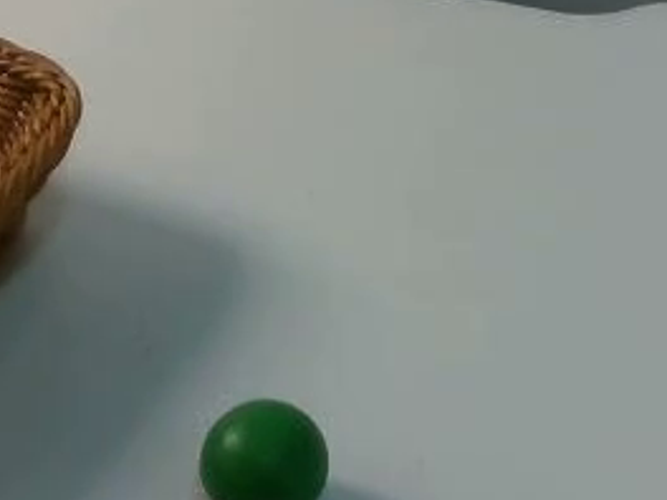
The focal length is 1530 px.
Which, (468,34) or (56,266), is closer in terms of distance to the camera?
(56,266)

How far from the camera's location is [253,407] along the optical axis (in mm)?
527

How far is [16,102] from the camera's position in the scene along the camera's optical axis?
62.4cm

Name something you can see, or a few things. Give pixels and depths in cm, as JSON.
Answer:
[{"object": "ball", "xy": [266, 465], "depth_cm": 51.1}]

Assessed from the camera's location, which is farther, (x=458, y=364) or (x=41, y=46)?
(x=41, y=46)

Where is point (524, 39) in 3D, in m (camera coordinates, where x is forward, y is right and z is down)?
(0.792, 0.095, -0.105)

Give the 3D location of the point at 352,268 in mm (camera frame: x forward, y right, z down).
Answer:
(644, 8, 8)

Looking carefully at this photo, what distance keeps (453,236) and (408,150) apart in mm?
63

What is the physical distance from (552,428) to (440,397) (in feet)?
0.14

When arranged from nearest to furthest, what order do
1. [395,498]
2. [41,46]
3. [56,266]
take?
[395,498]
[56,266]
[41,46]

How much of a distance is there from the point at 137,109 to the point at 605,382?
258 millimetres

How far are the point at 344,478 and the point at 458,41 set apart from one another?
30.4cm

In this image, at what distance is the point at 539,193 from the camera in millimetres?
692

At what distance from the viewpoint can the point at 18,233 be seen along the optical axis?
647mm

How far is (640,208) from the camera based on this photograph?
689 mm

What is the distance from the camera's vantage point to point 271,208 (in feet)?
2.20

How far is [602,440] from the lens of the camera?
57.6cm

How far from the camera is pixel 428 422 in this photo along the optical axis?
1.892 feet
